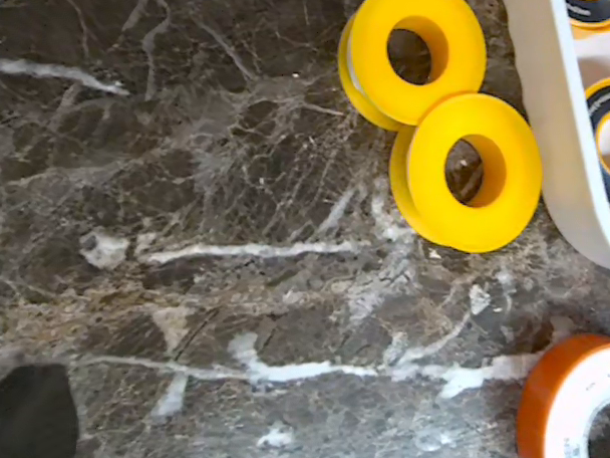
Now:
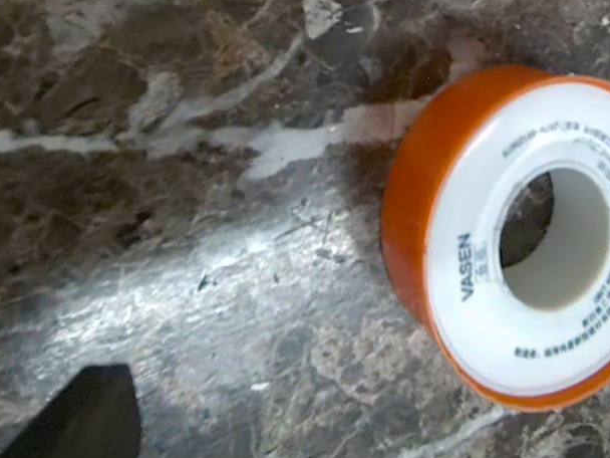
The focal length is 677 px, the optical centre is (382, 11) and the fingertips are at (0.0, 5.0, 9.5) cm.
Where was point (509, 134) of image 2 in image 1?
[588, 377]
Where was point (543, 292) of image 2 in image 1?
out of view
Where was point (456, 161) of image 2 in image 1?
[558, 393]
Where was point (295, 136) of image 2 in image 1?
[466, 372]
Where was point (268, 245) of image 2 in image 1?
[452, 440]
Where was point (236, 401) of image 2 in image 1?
out of view
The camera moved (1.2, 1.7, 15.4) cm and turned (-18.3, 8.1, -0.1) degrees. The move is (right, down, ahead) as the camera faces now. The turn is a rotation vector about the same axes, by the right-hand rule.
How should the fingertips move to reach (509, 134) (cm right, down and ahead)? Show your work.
Match in image 1: (588, 377)
Lens distortion: small, but non-square pixels can throw off triangulation
Estimated depth ≈ 14.8 cm
Right of the camera ≈ 2.8 cm
Down from the camera ≈ 2.5 cm
Offset = (right, down, depth) − fingertips = (2.8, 2.5, 14.8) − (0.0, 5.0, 9.5) = (2.8, -2.5, 5.3) cm
Between the fingers? no
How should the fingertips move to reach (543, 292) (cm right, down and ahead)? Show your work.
Match in image 1: out of view, so can't triangulate
Estimated depth ≈ 16.2 cm
Right of the camera ≈ 3.9 cm
Down from the camera ≈ 6.3 cm
Offset = (right, down, depth) − fingertips = (3.9, 6.3, 16.2) − (0.0, 5.0, 9.5) = (3.9, 1.3, 6.7) cm
Between the fingers? no
